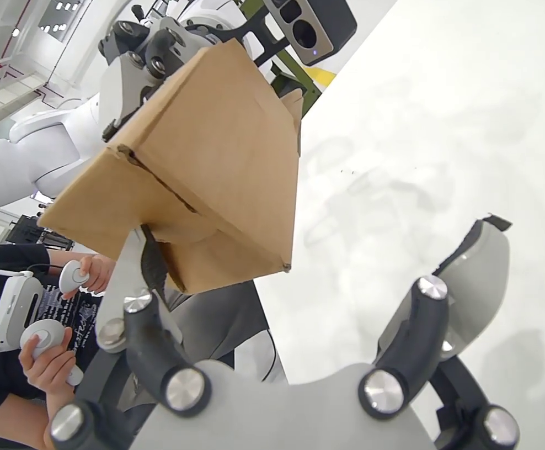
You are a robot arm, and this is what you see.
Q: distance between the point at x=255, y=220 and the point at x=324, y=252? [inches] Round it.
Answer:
11 in
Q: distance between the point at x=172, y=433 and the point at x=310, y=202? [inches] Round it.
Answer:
16 in
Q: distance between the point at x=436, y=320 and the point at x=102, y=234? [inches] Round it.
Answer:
5 in
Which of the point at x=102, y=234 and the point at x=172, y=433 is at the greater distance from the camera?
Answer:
the point at x=102, y=234
